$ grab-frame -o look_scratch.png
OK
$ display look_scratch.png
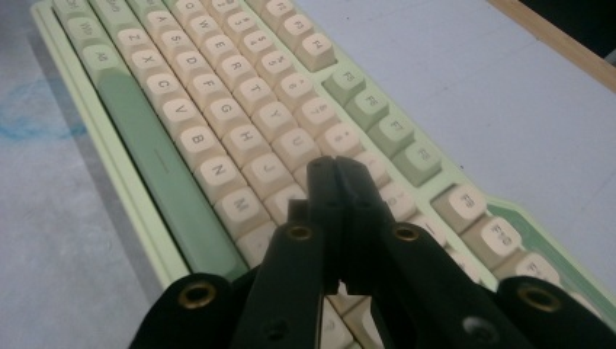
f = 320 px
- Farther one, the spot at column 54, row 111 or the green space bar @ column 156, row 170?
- the spot at column 54, row 111
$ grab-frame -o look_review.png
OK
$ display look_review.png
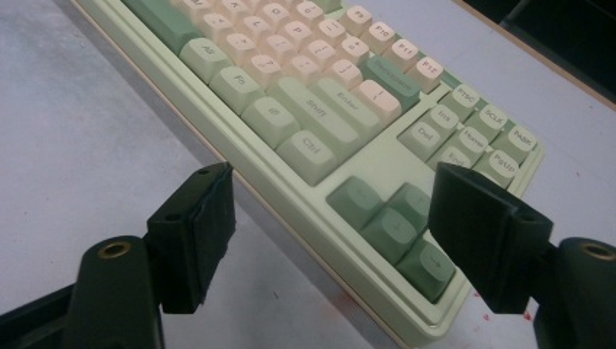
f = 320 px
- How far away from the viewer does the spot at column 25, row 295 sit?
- 10.1 centimeters
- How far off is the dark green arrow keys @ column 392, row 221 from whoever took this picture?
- 12.5 centimeters
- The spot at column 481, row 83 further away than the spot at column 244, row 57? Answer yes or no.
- yes
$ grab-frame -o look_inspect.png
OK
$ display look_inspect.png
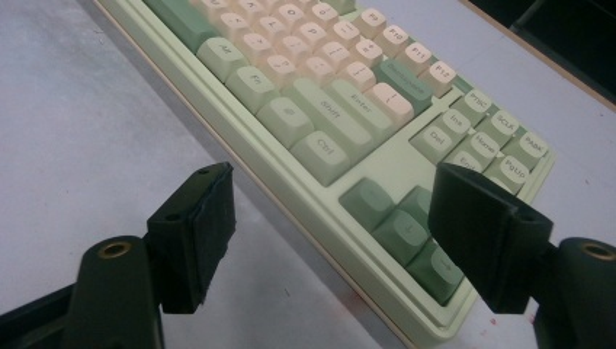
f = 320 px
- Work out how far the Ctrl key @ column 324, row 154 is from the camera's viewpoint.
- 13.5 centimeters
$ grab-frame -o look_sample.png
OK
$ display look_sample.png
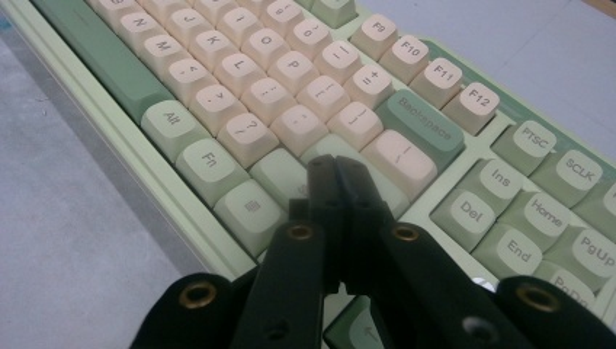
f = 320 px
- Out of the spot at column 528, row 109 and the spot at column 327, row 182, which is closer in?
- the spot at column 327, row 182
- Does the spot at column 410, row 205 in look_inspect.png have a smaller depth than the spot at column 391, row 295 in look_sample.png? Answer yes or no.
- no
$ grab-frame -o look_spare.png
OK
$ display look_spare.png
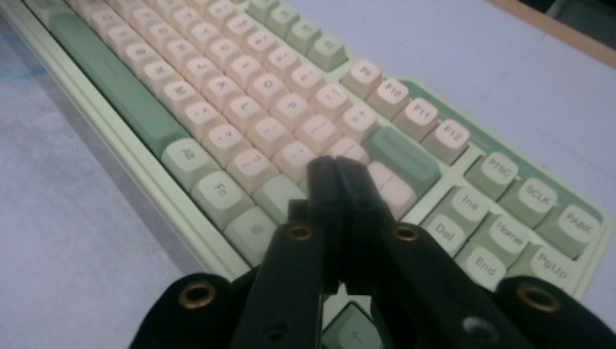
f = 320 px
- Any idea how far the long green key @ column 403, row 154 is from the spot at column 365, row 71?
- 5.5 centimeters
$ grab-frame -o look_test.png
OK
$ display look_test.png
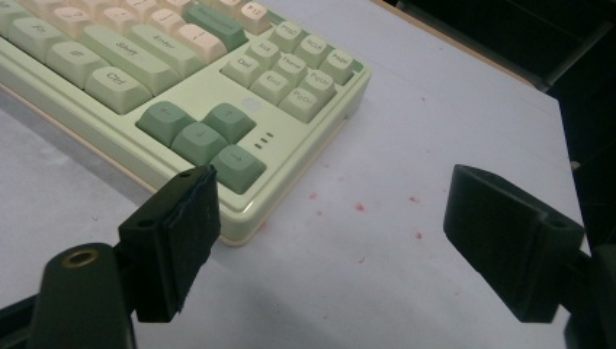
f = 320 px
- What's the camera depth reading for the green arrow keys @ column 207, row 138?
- 13.5 centimeters
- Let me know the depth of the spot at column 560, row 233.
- 6.6 centimeters
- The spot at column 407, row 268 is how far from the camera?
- 16.2 centimeters
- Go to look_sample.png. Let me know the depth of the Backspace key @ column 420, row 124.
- 12.7 centimeters
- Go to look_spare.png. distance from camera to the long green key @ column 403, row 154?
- 14.9 centimeters
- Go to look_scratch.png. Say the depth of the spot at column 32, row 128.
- 16.1 centimeters
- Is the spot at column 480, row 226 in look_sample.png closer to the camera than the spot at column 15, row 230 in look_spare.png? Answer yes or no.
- yes
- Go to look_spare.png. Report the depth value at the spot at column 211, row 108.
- 15.5 centimeters
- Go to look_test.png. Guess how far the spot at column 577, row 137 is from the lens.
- 138.3 centimeters
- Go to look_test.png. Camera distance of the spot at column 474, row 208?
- 8.6 centimeters
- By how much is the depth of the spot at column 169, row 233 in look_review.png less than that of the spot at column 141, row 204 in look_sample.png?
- 6.3 centimeters
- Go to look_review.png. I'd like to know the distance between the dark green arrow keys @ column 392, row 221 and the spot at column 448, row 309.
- 3.8 centimeters
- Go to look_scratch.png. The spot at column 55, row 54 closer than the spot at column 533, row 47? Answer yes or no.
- yes
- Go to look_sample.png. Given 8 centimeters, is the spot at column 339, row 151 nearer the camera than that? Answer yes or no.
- no
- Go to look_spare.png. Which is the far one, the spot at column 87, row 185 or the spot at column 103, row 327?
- the spot at column 87, row 185
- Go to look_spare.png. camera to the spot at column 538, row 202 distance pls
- 13.9 centimeters
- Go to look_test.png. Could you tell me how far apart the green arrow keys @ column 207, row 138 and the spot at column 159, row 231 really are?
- 7.6 centimeters
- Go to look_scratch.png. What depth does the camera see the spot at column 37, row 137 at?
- 15.9 centimeters
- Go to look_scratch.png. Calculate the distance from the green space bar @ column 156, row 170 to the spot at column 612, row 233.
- 26.4 centimeters
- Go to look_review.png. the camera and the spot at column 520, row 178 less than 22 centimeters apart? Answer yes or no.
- yes
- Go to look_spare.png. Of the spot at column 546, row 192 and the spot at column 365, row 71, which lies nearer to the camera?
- the spot at column 546, row 192
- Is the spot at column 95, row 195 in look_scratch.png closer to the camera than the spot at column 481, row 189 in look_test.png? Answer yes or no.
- no
